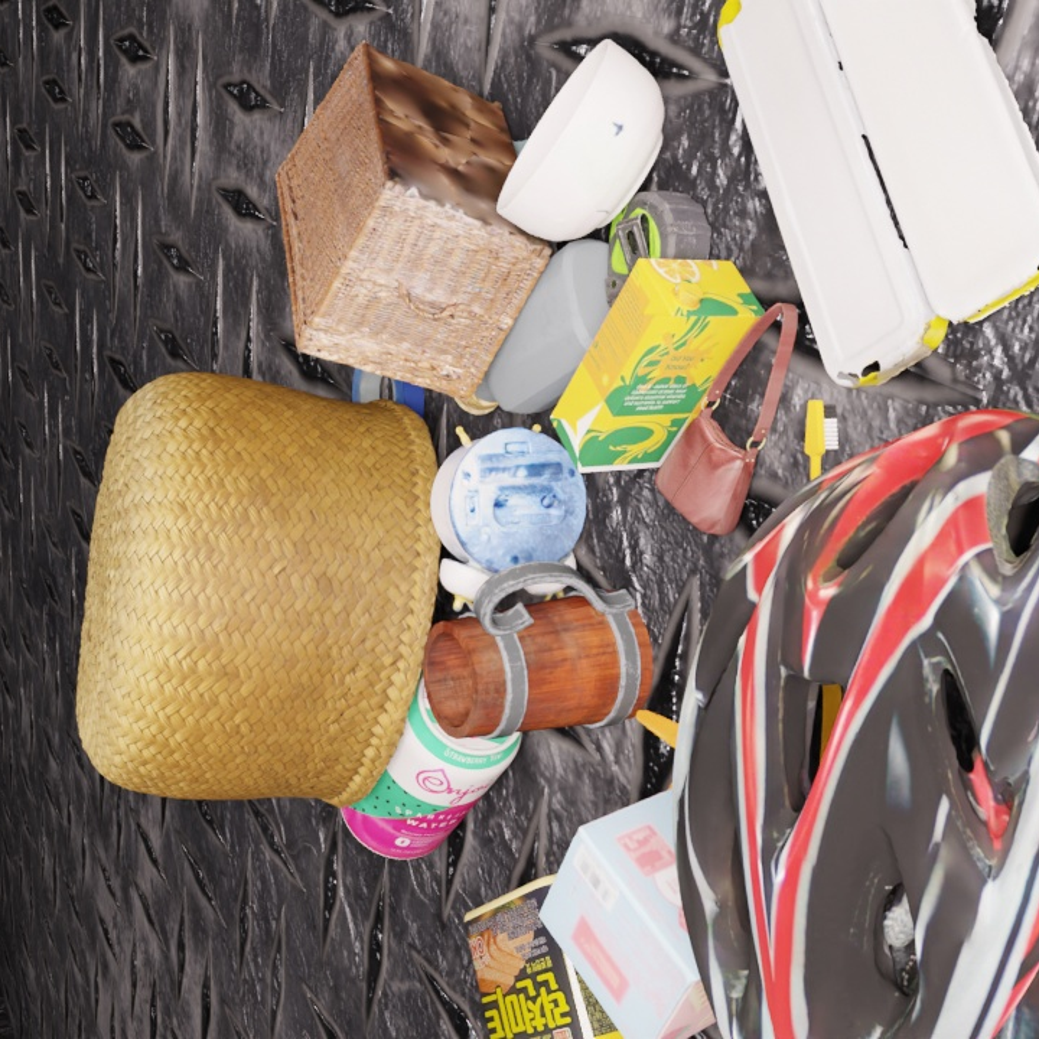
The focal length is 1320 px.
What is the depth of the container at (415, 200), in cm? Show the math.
Edge pixels: (472, 92), (342, 364)
True span ~ 18.1 cm
Apparent span = sqrt((472 - 342)**2 + (364 - 92)**2) = 301 px
Depth = focal length * true span / apparent span = 1320 * 18.1 / 301 = 79.4 cm
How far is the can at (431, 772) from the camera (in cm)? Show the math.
Edge pixels: (345, 823), (521, 736)
True span ~ 13.6 cm
Apparent span = sqrt((521 - 345)**2 + (823 - 736)**2) = 196 px
Depth = focal length * true span / apparent span = 1320 * 13.6 / 196 = 91.6 cm
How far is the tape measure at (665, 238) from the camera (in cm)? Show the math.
Edge pixels: (697, 202), (611, 304)
True span ~ 7.1 cm
Apparent span = sqrt((697 - 611)**2 + (304 - 202)**2) = 133 px
Depth = focal length * true span / apparent span = 1320 * 7.1 / 133 = 70.5 cm
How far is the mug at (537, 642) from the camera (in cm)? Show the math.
Edge pixels: (425, 652), (651, 654)
True span ~ 12.8 cm
Apparent span = sqrt((651 - 425)**2 + (654 - 652)**2) = 226 px
Depth = focal length * true span / apparent span = 1320 * 12.8 / 226 = 74.8 cm
